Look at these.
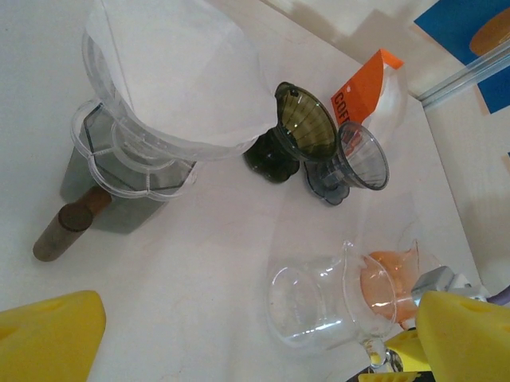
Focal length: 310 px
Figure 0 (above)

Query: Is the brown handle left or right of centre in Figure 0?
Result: left
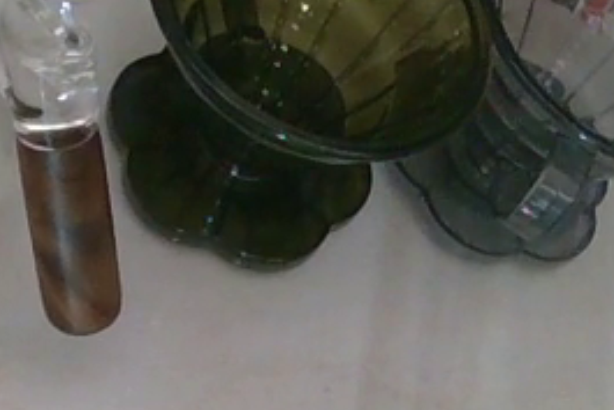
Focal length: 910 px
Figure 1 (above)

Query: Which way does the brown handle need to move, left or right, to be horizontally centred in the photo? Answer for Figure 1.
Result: right
